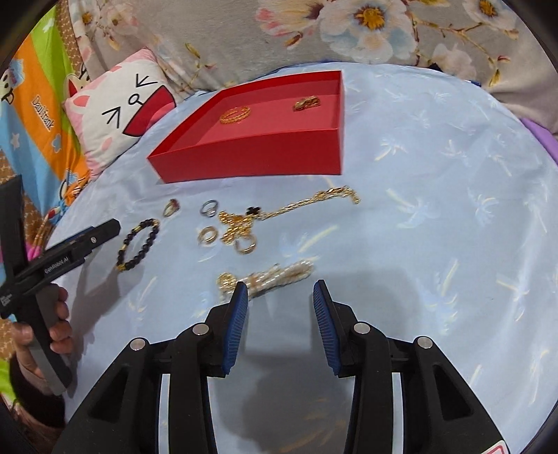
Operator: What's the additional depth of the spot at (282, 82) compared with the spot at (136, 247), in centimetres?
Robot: 11.5
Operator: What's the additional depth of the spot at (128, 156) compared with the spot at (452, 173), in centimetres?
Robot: 26.9
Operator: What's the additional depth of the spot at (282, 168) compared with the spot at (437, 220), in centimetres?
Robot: 6.5
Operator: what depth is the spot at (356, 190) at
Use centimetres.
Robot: 17.9
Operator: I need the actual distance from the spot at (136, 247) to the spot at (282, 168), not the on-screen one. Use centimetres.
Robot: 18.4
